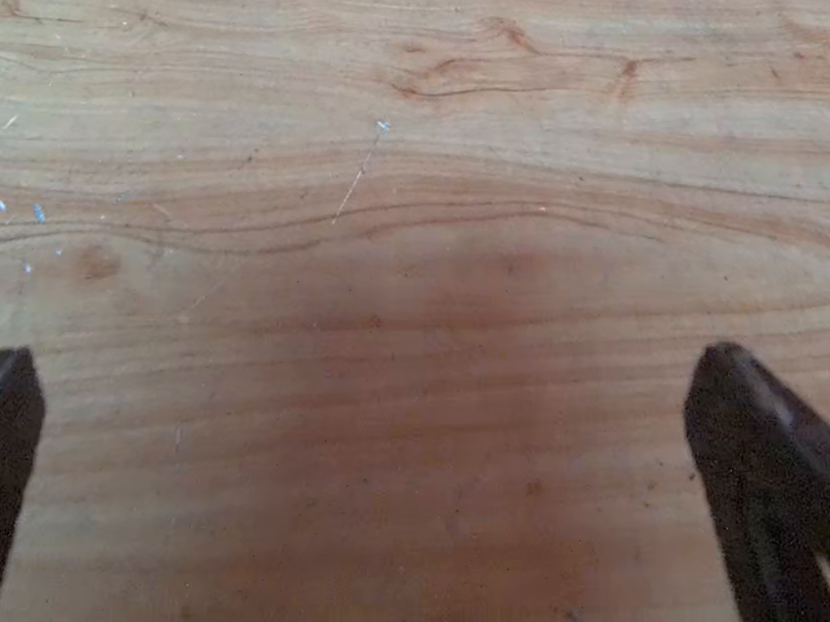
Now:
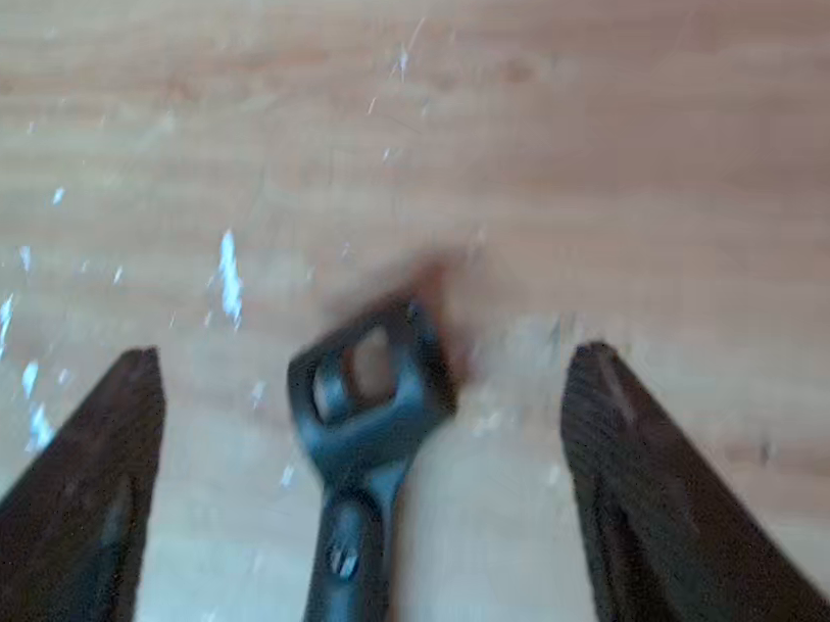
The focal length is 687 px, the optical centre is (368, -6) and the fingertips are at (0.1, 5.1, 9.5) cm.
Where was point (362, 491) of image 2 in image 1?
out of view
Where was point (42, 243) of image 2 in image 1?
out of view
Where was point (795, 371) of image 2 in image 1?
out of view
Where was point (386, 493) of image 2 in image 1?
out of view
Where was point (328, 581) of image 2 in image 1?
out of view
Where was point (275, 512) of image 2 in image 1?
out of view
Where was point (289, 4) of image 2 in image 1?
out of view
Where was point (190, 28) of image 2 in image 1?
out of view
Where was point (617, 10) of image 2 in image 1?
[258, 177]
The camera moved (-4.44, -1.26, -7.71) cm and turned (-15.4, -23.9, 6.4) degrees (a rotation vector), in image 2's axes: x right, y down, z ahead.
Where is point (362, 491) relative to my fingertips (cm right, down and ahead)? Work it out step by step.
In image 1: out of view, so can't triangulate
Estimated depth ≈ 21.3 cm
Right of the camera ≈ -0.2 cm
Down from the camera ≈ 14.4 cm
Offset = (right, down, depth) − fingertips = (-0.2, 14.4, 21.3) − (0.1, 5.1, 9.5) = (-0.3, 9.3, 11.8) cm
If I closed now, would that point be between the fingertips? no
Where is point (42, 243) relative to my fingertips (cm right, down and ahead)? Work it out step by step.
In image 1: out of view, so can't triangulate
Estimated depth ≈ 29.7 cm
Right of the camera ≈ -14.1 cm
Down from the camera ≈ 10.1 cm
Offset = (right, down, depth) − fingertips = (-14.1, 10.1, 29.7) − (0.1, 5.1, 9.5) = (-14.2, 5.0, 20.2) cm
If I closed now, would that point be between the fingertips? no
